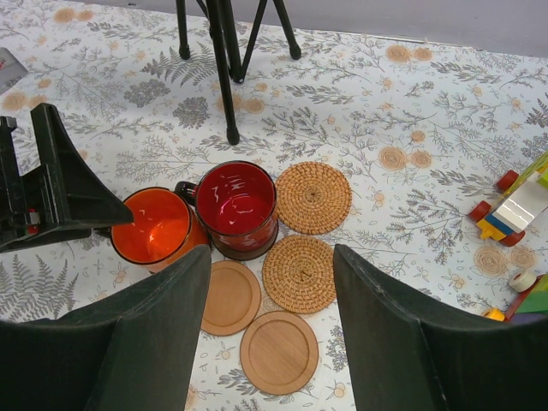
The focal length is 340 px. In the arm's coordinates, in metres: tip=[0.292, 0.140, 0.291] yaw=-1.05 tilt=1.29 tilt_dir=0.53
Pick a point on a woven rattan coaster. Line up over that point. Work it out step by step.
Woven rattan coaster: pixel (297, 269)
Going straight down, the gripper lands at: (286, 319)
Gap right in the picture ≈ 0.015 m
Gap up in the picture ≈ 0.060 m
Picture right, in the arm's axes = (cos(yaw), sin(yaw)) = (cos(-1.05), sin(-1.05)) = (0.498, -0.867)
Picture up, in the arm's axes = (-sin(yaw), cos(yaw)) = (0.867, 0.498)
Move = gap right · picture right + gap up · picture up = 0.015 · (0.498, -0.867) + 0.060 · (0.867, 0.498) = (0.059, 0.017) m
Target = tip + move = (0.292, 0.140) + (0.059, 0.017) = (0.351, 0.157) m
Distance to move = √(0.059² + 0.017²) = 0.061 m
Lined up to begin with (within 0.02 m)? 0.061 ≥ 0.02, so no
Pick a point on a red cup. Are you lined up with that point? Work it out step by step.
Red cup: pixel (233, 199)
Going straight down, the gripper lands at: (286, 319)
Gap right in the picture ≈ -0.066 m
Gap up in the picture ≈ 0.148 m
Picture right, in the arm's axes = (cos(yaw), sin(yaw)) = (cos(-1.05), sin(-1.05)) = (0.498, -0.867)
Picture up, in the arm's axes = (-sin(yaw), cos(yaw)) = (0.867, 0.498)
Move = gap right · picture right + gap up · picture up = -0.066 · (0.498, -0.867) + 0.148 · (0.867, 0.498) = (0.095, 0.131) m
Target = tip + move = (0.292, 0.140) + (0.095, 0.131) = (0.387, 0.271) m
Distance to move = √(0.095² + 0.131²) = 0.162 m
Lined up (within 0.02 m)? 0.162 ≥ 0.02, so no
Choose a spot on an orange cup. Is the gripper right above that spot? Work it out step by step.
Orange cup: pixel (166, 230)
Going straight down, the gripper lands at: (286, 319)
Gap right in the picture ≈ -0.152 m
Gap up in the picture ≈ 0.108 m
Picture right, in the arm's axes = (cos(yaw), sin(yaw)) = (cos(-1.05), sin(-1.05)) = (0.498, -0.867)
Picture up, in the arm's axes = (-sin(yaw), cos(yaw)) = (0.867, 0.498)
Move = gap right · picture right + gap up · picture up = -0.152 · (0.498, -0.867) + 0.108 · (0.867, 0.498) = (0.018, 0.186) m
Target = tip + move = (0.292, 0.140) + (0.018, 0.186) = (0.310, 0.326) m
Distance to move = √(0.018² + 0.186²) = 0.187 m
Lined up (within 0.02 m)? 0.187 ≥ 0.02, so no
